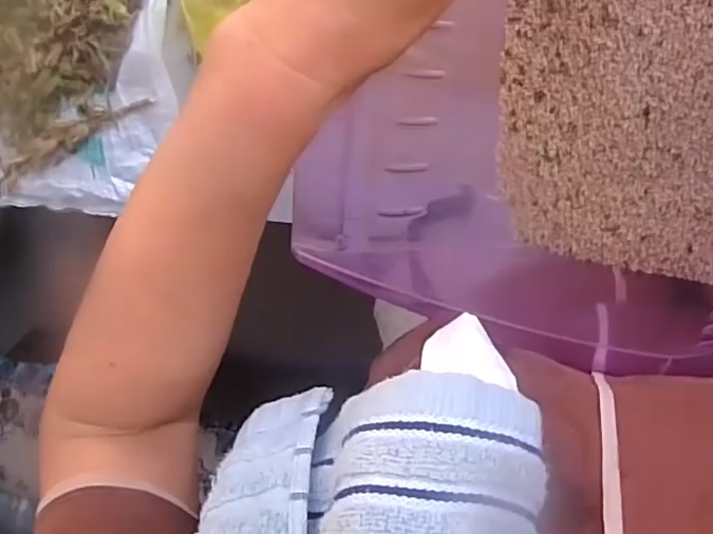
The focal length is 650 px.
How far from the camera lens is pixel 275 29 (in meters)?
0.206

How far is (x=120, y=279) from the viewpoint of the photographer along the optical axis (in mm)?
245

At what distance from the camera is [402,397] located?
0.199 metres

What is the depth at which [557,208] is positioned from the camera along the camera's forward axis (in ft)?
0.988

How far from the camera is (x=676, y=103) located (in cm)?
24.9

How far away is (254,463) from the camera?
9.07 inches

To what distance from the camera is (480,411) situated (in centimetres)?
18.9
